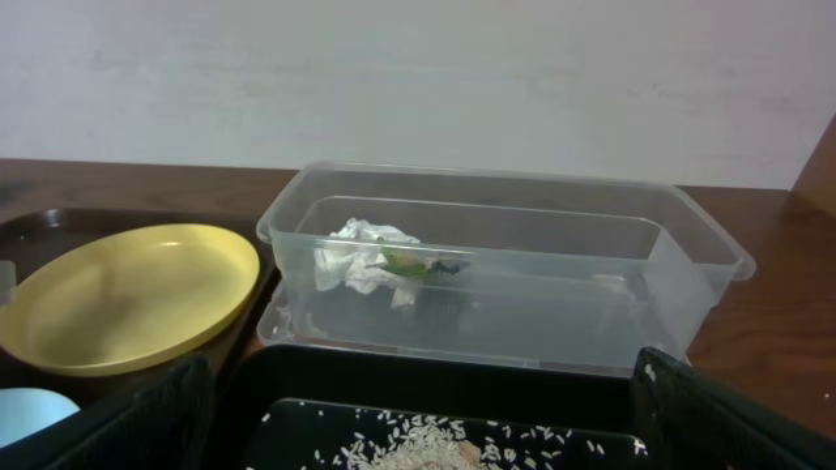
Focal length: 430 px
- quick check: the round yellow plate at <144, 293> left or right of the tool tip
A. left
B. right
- A. left
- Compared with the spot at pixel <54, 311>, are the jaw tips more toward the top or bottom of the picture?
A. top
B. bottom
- B. bottom
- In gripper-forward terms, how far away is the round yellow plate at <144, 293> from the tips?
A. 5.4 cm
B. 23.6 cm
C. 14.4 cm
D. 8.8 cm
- B. 23.6 cm
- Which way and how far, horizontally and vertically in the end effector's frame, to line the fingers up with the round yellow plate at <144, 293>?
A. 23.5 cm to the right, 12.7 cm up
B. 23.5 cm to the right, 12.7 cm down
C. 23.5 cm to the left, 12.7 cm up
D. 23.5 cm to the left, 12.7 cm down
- D. 23.5 cm to the left, 12.7 cm down
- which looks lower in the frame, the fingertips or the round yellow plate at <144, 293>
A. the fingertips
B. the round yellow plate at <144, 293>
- A. the fingertips
